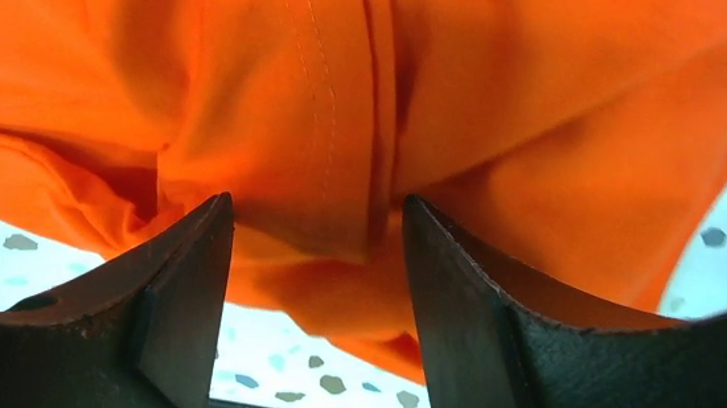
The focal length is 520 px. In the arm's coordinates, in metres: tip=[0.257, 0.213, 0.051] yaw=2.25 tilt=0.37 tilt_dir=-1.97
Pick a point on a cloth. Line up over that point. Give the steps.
Cloth: at (320, 19)
Where the gripper would land: (316, 207)
Gap right in the image ≈ 0.000 m
Gap up in the image ≈ 0.054 m
Image right, in the arm's axes = (cos(yaw), sin(yaw)) = (cos(2.25), sin(2.25)) = (-0.628, 0.778)
Image up, in the arm's axes = (-sin(yaw), cos(yaw)) = (-0.778, -0.628)
Move = gap right × image right + gap up × image up = 0.000 × (-0.628, 0.778) + 0.054 × (-0.778, -0.628) = (-0.042, -0.034) m
New position = tip + move = (0.257, 0.213) + (-0.042, -0.034) = (0.215, 0.179) m
Distance to move = √((-0.042)² + (-0.034)²) = 0.054 m
Already lined up (within 0.02 m)? 0.054 ≥ 0.02, so no
